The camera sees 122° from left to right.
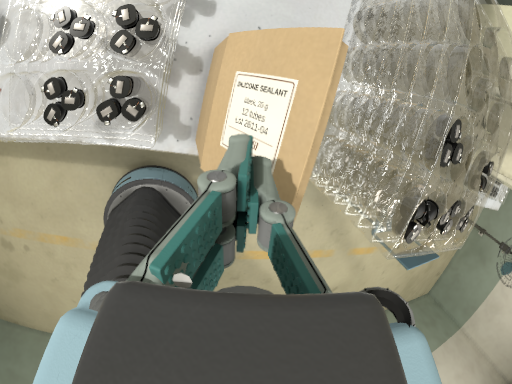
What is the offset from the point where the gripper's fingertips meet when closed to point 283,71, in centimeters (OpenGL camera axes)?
(2.7, 9.8, -5.6)

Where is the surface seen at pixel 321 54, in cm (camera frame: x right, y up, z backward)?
(5.0, 10.4, -15.8)

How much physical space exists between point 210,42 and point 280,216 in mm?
395

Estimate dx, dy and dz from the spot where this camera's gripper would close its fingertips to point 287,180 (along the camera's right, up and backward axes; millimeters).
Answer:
(30, 4, -65)

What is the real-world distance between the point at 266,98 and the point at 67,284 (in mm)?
1982

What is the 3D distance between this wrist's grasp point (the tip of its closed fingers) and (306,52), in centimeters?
12.0

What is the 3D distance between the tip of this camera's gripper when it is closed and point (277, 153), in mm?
79

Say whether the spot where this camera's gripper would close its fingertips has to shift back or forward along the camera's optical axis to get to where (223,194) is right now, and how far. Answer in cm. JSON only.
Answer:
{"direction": "back", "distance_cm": 4.7}

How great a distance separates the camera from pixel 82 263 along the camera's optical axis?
4.278ft

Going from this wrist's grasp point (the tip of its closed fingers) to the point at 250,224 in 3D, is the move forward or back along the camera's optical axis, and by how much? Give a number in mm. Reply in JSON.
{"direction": "back", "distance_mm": 26}

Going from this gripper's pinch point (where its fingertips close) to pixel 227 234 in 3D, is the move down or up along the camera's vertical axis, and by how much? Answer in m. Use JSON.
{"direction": "down", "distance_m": 0.023}

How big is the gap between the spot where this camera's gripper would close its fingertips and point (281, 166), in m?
0.075

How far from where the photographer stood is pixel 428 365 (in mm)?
30

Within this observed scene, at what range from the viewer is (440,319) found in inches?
115.95

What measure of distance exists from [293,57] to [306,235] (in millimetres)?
1655

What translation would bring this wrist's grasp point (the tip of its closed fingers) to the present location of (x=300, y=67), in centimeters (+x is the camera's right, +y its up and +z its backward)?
(4.0, 9.5, -4.2)

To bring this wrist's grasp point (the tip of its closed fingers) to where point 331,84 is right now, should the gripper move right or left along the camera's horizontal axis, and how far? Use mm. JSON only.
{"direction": "right", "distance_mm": 61}

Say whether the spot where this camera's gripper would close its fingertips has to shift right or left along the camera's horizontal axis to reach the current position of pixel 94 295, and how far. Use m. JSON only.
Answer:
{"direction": "left", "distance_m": 0.032}

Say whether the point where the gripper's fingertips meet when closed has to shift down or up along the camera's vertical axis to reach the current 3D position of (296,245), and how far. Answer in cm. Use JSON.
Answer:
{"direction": "down", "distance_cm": 2.4}

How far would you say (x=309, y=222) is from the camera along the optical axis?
1.688m
